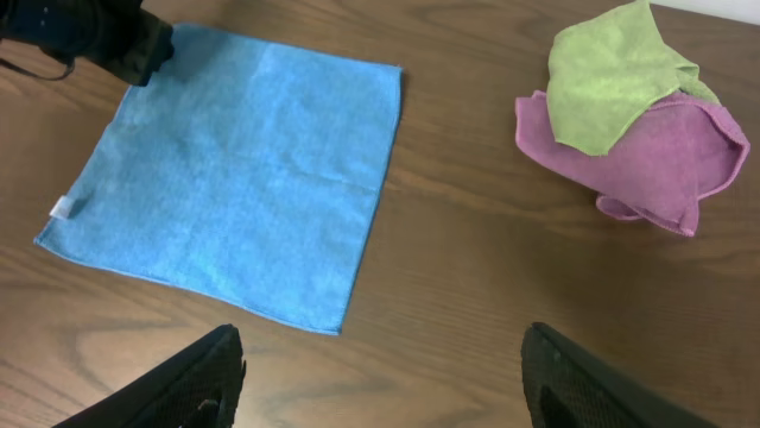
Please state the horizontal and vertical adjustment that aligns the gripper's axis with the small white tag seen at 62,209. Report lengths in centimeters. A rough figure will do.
left 31 cm / down 8 cm
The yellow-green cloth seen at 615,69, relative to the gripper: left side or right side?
right
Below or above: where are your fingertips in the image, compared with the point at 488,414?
above
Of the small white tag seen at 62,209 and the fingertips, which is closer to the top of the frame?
the small white tag seen at 62,209
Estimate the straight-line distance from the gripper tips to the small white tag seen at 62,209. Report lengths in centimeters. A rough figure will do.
41 cm
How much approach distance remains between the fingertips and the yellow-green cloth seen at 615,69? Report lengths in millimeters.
365 mm
